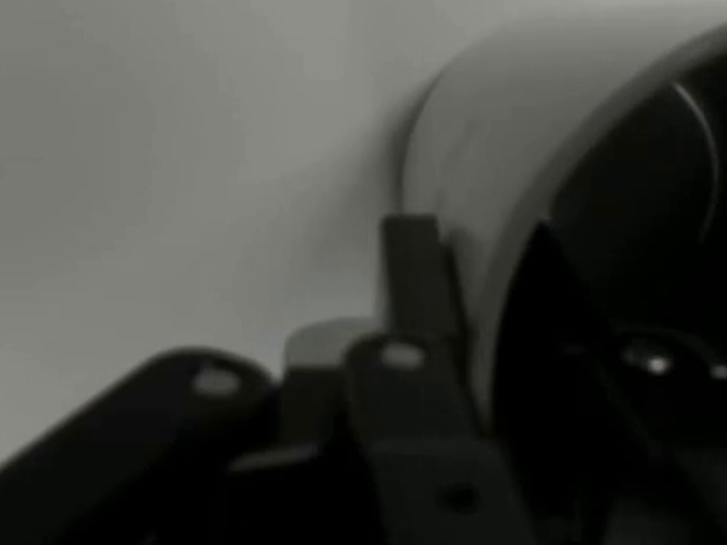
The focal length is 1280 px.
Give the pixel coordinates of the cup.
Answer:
(510,104)

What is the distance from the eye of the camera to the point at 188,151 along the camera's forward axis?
25.9 cm

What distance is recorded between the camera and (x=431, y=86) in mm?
259

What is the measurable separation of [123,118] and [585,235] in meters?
0.096

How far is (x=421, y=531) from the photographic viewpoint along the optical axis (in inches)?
3.83

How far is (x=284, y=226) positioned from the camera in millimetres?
264

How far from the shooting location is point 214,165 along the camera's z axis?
260 millimetres

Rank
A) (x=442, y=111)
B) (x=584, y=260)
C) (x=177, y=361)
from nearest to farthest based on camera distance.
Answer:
(x=177, y=361) → (x=442, y=111) → (x=584, y=260)

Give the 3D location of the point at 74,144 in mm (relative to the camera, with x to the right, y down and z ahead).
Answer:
(-59, -26, 257)

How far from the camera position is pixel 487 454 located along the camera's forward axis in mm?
108

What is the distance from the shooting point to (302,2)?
25.3 cm

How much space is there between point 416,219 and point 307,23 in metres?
0.098

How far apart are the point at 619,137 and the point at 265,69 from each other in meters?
0.072

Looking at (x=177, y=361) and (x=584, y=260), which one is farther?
(x=584, y=260)

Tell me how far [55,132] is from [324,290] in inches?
2.53

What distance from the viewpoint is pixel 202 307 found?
26.7 cm

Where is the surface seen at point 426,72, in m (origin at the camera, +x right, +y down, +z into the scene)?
(0.012, -0.040, 0.258)
